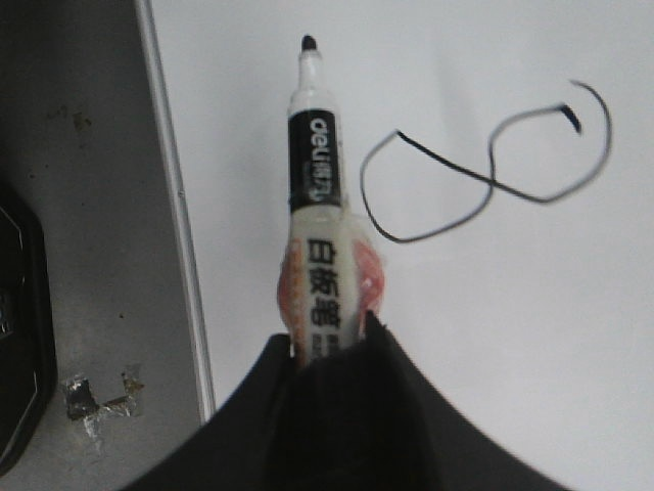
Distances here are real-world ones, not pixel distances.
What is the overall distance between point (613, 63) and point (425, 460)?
204 millimetres

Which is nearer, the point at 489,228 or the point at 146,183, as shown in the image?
the point at 489,228

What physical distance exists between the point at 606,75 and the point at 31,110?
1.054 metres

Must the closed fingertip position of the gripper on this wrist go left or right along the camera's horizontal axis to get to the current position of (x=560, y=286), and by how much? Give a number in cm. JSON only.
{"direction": "right", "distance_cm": 10.3}

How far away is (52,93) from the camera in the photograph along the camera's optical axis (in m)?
1.006

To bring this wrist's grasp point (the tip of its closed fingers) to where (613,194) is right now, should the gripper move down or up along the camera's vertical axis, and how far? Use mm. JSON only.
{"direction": "up", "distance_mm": 48}

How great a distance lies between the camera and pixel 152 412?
1.026 meters

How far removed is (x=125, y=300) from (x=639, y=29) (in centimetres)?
99.1

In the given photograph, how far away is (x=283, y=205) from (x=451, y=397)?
0.504ft

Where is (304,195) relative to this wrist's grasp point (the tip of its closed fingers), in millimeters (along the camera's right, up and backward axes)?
(-8, 41, -10)

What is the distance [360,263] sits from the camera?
12.6 centimetres

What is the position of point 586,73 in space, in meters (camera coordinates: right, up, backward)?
(0.111, 0.068, -0.216)

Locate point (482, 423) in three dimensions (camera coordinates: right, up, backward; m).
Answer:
(0.079, -0.094, -0.252)

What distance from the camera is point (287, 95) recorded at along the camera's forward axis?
0.319 meters

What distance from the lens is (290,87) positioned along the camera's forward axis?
1.042 feet

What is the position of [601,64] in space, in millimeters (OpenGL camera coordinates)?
(116, 70, -212)

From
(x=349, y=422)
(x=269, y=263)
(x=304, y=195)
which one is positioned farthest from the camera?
(x=269, y=263)

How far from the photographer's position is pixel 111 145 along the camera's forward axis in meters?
1.032

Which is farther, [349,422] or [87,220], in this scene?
[87,220]

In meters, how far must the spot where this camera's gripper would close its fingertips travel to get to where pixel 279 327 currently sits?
0.224

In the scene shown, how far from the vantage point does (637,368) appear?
0.210 meters

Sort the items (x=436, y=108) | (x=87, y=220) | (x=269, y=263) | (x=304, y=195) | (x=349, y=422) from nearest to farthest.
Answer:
(x=349, y=422)
(x=304, y=195)
(x=436, y=108)
(x=269, y=263)
(x=87, y=220)

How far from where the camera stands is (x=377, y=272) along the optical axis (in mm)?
134

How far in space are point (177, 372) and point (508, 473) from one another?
106.8cm

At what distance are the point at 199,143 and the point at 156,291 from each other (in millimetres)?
732

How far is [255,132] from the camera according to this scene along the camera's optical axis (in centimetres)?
33.9

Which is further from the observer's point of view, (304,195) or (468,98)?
(468,98)
